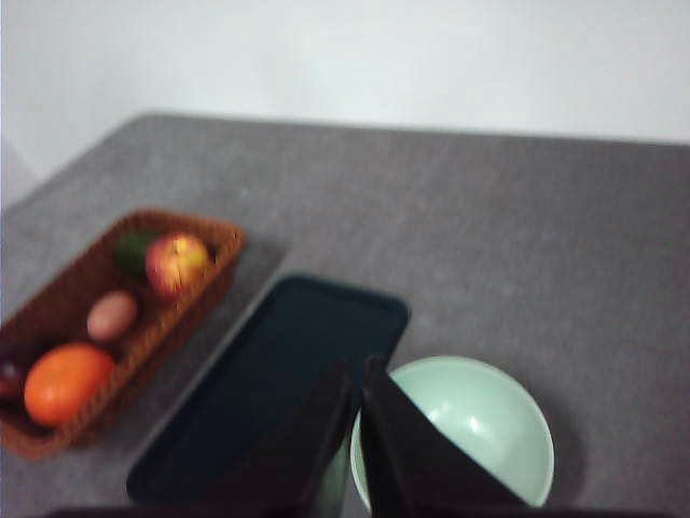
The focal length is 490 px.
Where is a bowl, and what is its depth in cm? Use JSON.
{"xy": [470, 399], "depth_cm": 39.5}
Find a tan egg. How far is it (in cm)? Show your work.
Pixel: (113, 312)
Edges: (96, 301), (126, 331)
Apparent size = sqrt((126 - 96)**2 + (331 - 301)**2) = 42 px
Physical size ~ 4.6 cm
Depth = focal length * physical size / apparent size = 490 * 4.6 / 42 = 53.7 cm
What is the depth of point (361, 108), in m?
0.768
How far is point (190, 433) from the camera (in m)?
0.446
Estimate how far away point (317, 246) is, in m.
0.598
